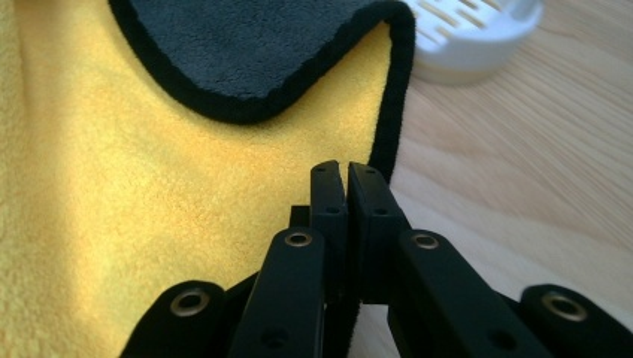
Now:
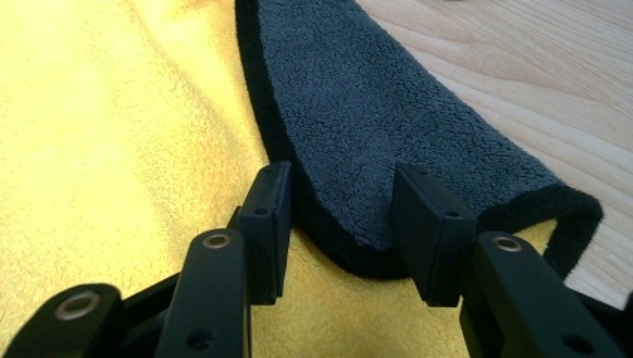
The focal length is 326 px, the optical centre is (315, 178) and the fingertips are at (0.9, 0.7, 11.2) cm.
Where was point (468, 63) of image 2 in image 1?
[468, 189]
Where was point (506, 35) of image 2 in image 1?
[519, 141]
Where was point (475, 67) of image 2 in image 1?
[477, 196]
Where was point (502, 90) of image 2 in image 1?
[511, 234]
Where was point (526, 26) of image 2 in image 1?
[544, 127]
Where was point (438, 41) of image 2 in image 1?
[432, 151]
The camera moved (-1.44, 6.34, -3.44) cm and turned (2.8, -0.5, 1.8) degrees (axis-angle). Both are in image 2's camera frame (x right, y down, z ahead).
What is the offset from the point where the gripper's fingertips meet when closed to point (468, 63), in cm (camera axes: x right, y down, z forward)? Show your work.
Same point in image 1: (468, 189)
Lens distortion: small
Without the rotation = (468, 189) rotated by (-2.8, 0.5, -1.8) degrees = (472, 200)
Parallax in y = 200 - 63 = 137 px
Pixels from centre = 200 - 178 = 22 px
Depth = (focal length × move down - pixels from centre × move ahead) / parallax = (326 × 6.34 - 22 × (-3.44)) / 137 = (2066.84 - (-75.68)) / 137 = 2142.52 / 137 = 15.6 cm
Right of the camera = (x - centre x) × depth / focal length = (468 - 315) × 15.6 / 326 = 7.3 cm
Down from the camera = (y - centre y) × depth / focal length = (63 - 178) × 15.6 / 326 = -5.5 cm
From the fingertips = (right, down, depth) - fingertips = (7.3, -5.5, 15.6) - (0.9, 0.7, 11.2) = (6.4, -6.2, 4.4) cm
If I closed now, would that point be between the fingertips? no
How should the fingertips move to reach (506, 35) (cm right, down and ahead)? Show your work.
Same point in image 1: (519, 141)
Lens distortion: small
Without the rotation = (519, 141) rotated by (-2.8, 0.5, -1.8) degrees = (521, 150)
Parallax in y = 150 - 35 = 115 px
Pixels from centre = 150 - 178 = -28 px
Depth = (focal length × move down - pixels from centre × move ahead) / parallax = (326 × 6.34 - (-28) × (-3.44)) / 115 = (2066.84 - 96.32) / 115 = 1970.52 / 115 = 17.1 cm
Right of the camera = (x - centre x) × depth / focal length = (506 - 315) × 17.1 / 326 = 10.0 cm
Down from the camera = (y - centre y) × depth / focal length = (35 - 178) × 17.1 / 326 = -7.5 cm
From the fingertips = (right, down, depth) - fingertips = (10.0, -7.5, 17.1) - (0.9, 0.7, 11.2) = (9.1, -8.2, 5.9) cm
If I closed now, would that point be between the fingertips? no
